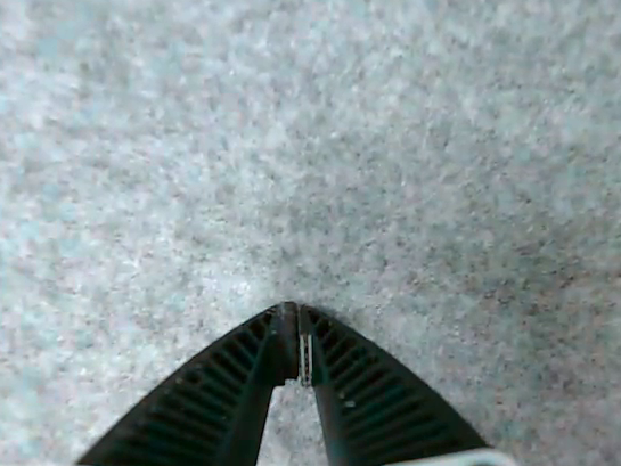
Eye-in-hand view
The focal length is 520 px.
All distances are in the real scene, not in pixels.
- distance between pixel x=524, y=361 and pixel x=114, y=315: 9.8 centimeters
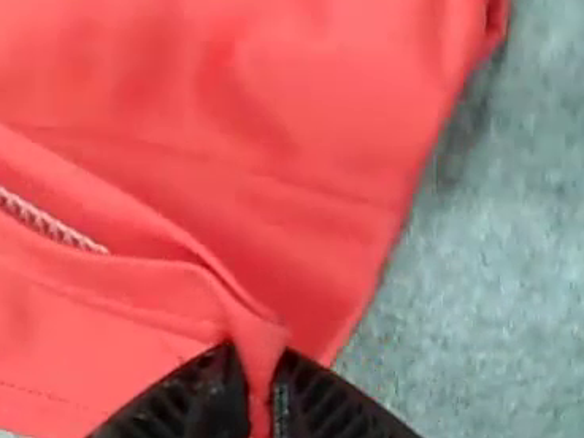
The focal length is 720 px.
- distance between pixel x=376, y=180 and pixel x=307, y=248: 2.6 centimeters
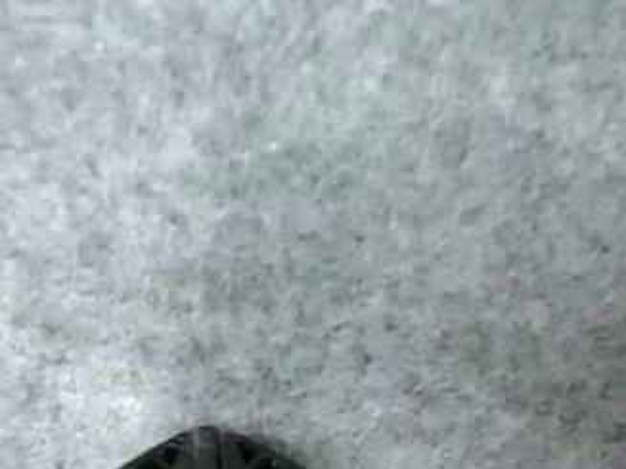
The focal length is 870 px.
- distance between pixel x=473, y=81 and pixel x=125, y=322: 5.4 centimeters
